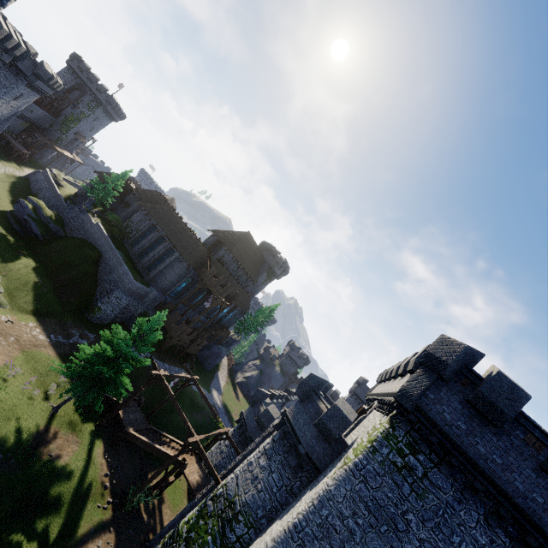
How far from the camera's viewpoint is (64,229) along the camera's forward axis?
40.3 m

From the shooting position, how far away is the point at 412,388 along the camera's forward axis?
12.4 meters

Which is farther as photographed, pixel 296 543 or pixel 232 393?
pixel 232 393

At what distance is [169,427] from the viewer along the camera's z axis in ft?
106

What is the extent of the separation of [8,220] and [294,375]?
67854 mm

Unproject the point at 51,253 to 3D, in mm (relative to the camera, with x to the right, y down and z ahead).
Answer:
(-28738, -2713, 35438)

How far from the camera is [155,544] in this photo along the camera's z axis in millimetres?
19375

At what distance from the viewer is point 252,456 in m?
18.5

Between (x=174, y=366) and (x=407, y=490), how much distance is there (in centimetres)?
3437

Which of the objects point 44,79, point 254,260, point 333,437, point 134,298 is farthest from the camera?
point 254,260

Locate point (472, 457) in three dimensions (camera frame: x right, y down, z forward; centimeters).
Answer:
(786, 728, 1086)

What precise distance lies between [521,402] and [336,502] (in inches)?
336

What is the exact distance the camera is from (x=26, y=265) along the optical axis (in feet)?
102

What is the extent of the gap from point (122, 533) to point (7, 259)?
2906 cm

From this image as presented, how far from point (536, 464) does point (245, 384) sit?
6309 cm

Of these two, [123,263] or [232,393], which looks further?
[232,393]

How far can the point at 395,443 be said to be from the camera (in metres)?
12.0

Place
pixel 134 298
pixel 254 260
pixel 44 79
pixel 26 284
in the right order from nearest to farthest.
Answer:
pixel 26 284 → pixel 134 298 → pixel 44 79 → pixel 254 260

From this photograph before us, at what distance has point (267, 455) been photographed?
17.7 m

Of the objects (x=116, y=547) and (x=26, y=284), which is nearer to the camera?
(x=116, y=547)

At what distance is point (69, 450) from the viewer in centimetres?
1942

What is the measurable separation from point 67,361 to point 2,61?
33805 millimetres

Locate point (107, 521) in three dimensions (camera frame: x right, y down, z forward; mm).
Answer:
(-11036, 16426, 18156)
